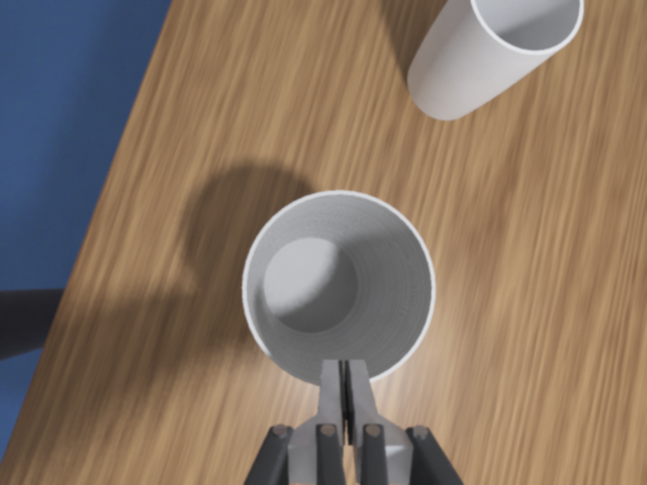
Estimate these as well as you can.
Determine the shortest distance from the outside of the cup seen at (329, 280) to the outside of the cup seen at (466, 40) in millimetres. 118 millimeters
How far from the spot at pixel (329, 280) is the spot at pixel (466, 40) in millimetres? 181 millimeters
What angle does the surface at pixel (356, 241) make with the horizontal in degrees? 82 degrees
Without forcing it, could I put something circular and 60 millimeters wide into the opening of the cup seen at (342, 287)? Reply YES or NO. YES
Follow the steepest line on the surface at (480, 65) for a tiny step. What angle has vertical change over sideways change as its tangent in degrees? 90 degrees
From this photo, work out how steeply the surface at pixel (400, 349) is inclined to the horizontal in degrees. 90 degrees
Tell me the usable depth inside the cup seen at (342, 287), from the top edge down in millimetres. 113 millimeters
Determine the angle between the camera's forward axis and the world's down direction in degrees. 11 degrees
